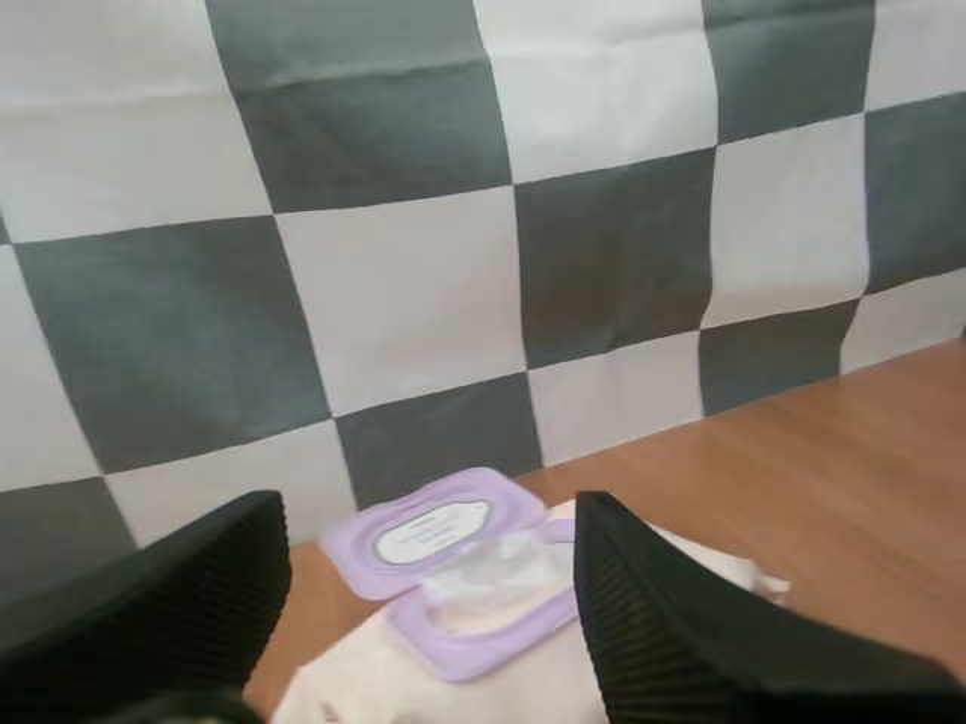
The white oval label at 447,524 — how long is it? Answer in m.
0.065 m
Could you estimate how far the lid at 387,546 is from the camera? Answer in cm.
29.5 cm
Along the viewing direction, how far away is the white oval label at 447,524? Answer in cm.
31.2 cm
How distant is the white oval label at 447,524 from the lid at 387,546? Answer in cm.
3.4 cm
